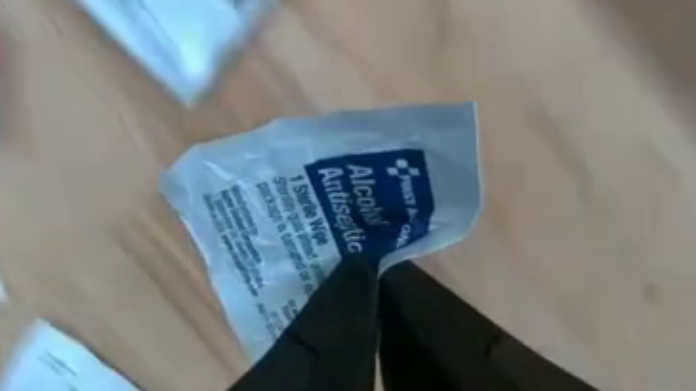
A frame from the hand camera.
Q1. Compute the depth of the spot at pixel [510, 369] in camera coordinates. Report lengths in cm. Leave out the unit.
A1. 6.6

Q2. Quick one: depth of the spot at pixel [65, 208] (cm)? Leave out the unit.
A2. 15.3

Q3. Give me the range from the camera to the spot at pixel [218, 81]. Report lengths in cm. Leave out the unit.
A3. 14.3

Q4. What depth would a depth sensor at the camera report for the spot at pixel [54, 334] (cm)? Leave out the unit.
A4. 15.9

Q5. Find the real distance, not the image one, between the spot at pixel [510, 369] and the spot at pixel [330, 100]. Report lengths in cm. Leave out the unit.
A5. 8.7

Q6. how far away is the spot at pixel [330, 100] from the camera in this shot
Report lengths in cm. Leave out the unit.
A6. 14.1

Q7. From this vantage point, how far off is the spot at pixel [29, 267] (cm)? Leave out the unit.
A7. 15.7

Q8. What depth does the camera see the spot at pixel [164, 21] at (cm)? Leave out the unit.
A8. 13.9

